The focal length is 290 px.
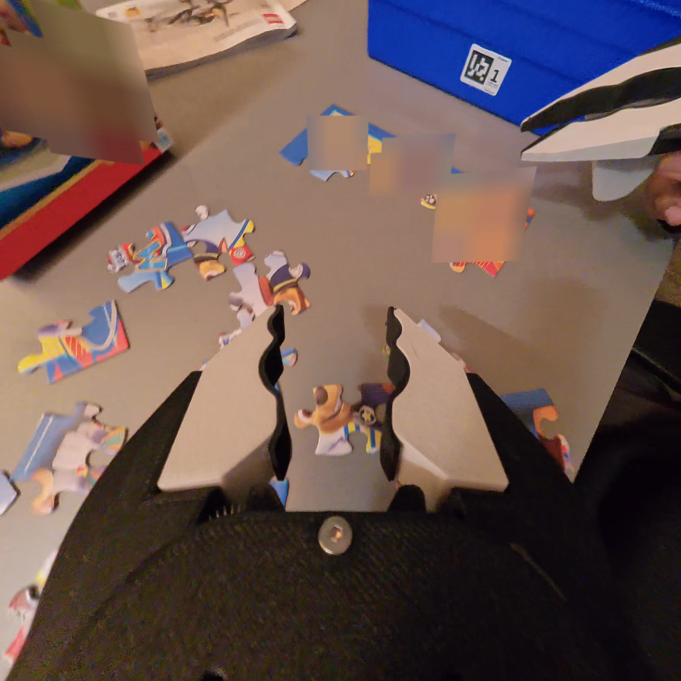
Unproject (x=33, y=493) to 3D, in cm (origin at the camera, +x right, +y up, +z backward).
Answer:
(-19.3, -9.7, -18.0)

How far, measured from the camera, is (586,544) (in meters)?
0.053

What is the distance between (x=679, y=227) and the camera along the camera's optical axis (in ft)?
0.746

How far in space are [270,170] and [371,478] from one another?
0.917 feet

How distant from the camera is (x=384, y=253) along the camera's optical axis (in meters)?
0.246

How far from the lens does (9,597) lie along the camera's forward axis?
0.534 ft

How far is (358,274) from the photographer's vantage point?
0.239m

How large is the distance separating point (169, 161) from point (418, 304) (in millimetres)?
268

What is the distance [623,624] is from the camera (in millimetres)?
44

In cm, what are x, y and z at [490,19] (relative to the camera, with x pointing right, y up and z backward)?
(12.8, 27.5, -24.5)

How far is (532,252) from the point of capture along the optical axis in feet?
0.821

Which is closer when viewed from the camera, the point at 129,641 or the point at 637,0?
the point at 129,641

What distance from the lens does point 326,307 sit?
0.748ft

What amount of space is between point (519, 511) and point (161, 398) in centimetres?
21.7

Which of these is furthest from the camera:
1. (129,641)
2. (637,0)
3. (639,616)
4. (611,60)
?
(611,60)

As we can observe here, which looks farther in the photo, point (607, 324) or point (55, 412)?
point (607, 324)

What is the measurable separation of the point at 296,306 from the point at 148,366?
0.117 metres
